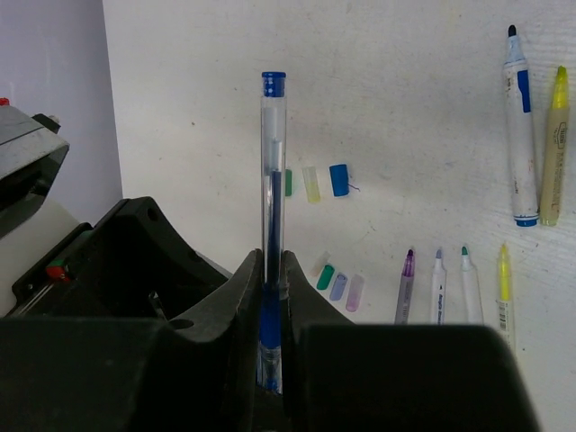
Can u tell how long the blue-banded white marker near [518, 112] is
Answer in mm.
~140 millimetres

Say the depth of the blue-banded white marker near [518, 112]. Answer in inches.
~9.5 inches

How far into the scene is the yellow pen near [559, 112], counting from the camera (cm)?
~23.0 centimetres

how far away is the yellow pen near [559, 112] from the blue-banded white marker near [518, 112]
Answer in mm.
~23 millimetres

